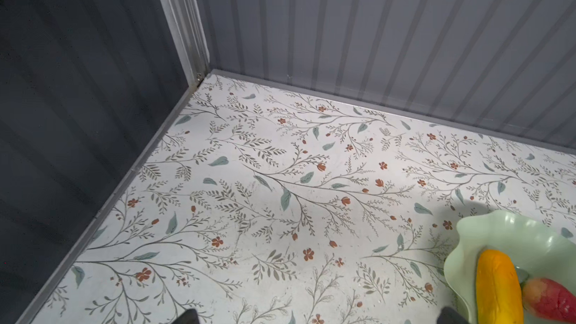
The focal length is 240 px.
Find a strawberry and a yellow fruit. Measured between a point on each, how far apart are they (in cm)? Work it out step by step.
Strawberry: at (556, 302), depth ≈ 29.3 cm
Yellow fruit: at (499, 304), depth ≈ 28.8 cm
Offset in the image plane ≈ 7.4 cm
Depth offset = 29.3 − 28.8 = 0.5 cm
Straight-line distance = √(offset in the image plane² + depth offset²) = √(7.4² + 0.5²) = 7.4 cm
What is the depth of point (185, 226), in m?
0.339
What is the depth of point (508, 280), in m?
0.306
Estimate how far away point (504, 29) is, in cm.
41.9
